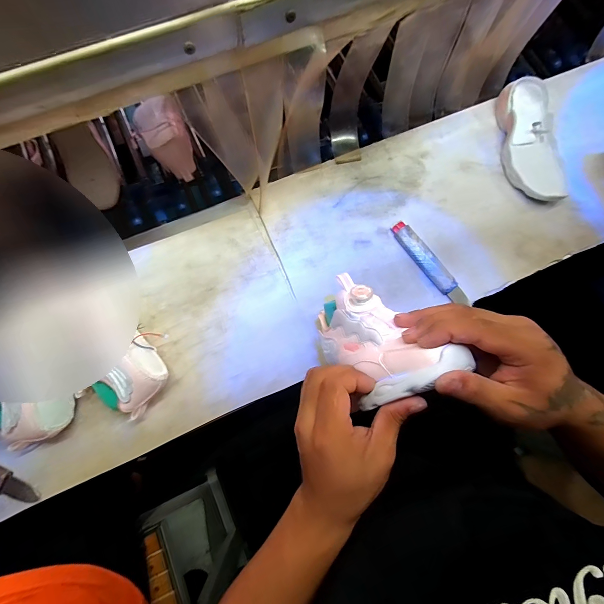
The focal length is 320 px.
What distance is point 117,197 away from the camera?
53.8cm

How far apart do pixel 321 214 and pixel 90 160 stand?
37.7 cm

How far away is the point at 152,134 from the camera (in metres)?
0.506

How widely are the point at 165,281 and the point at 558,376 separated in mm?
453

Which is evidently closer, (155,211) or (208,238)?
(208,238)

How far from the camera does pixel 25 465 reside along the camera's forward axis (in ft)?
1.343

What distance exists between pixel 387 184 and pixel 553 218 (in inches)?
10.16

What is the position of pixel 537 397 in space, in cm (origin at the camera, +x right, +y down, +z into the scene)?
(17.9, 7.3, 24.7)

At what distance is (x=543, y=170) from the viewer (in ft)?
1.662

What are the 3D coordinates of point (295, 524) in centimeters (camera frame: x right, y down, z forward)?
(-0.6, 19.6, 28.6)

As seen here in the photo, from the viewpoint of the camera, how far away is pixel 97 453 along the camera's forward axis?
1.360 feet

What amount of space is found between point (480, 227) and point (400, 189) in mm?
134

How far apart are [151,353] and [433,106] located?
0.576 meters

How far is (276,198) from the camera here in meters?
0.489

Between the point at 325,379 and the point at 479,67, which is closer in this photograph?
the point at 325,379

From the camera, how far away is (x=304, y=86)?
386mm

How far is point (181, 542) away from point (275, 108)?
968 mm

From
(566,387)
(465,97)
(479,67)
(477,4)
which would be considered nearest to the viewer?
(566,387)

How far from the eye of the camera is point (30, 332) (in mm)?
393

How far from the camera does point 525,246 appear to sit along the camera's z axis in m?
0.487

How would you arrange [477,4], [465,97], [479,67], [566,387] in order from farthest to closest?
1. [465,97]
2. [479,67]
3. [477,4]
4. [566,387]

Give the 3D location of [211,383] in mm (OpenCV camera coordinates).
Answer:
(-120, 108, 429)

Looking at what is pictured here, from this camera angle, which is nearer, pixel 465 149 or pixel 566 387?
pixel 566 387
